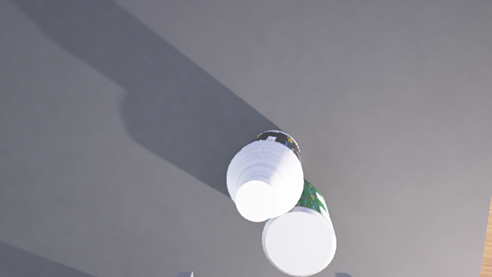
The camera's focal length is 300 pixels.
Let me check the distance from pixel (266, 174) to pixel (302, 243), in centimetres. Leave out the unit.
10.7
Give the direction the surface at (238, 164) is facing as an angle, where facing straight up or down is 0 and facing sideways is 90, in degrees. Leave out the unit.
60
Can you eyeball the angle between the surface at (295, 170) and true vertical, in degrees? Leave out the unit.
28
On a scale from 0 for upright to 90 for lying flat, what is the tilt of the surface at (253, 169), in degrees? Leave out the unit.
30
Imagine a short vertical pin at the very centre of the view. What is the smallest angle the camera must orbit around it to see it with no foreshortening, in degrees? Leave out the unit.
79
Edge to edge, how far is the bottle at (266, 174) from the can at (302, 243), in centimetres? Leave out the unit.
0.4
